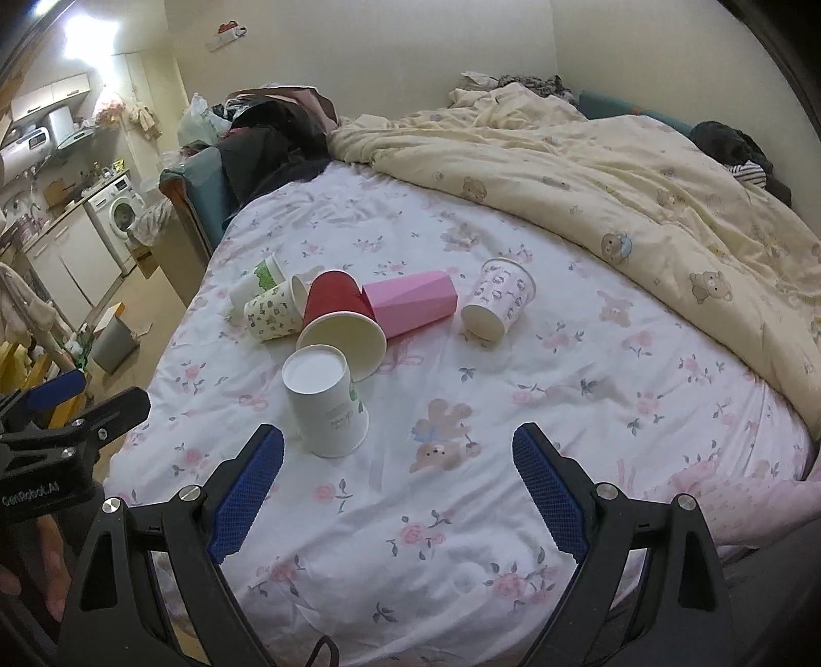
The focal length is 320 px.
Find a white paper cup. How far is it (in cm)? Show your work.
Pixel: (332, 417)
Opposite edges: (294, 413), (355, 388)
Size in pixels = √((355 − 294)² + (413 − 388)²) = 66 px
Actual size ≈ 5.2 cm
Depth = focal length × actual size ÷ size in pixels = 320 × 5.2 ÷ 66 = 25.2 cm
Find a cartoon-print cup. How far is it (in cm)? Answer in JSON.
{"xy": [506, 288], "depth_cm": 30.7}
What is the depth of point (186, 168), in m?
0.469
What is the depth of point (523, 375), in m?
0.292
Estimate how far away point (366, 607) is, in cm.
16.2
